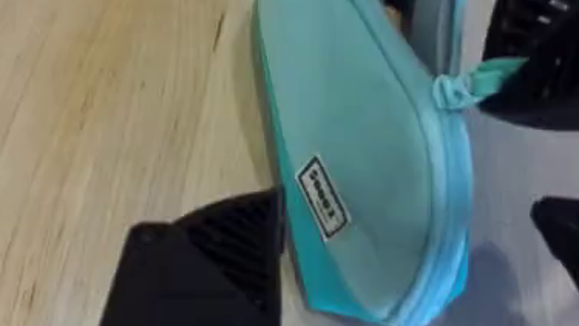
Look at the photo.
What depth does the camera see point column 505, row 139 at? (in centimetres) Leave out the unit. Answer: 31.9
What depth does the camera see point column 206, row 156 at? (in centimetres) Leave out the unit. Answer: 28.9
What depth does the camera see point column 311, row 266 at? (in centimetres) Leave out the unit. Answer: 25.2
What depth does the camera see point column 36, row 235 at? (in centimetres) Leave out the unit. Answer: 26.0
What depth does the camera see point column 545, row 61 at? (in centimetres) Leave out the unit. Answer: 17.3
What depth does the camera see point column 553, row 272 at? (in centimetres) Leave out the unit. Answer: 28.3
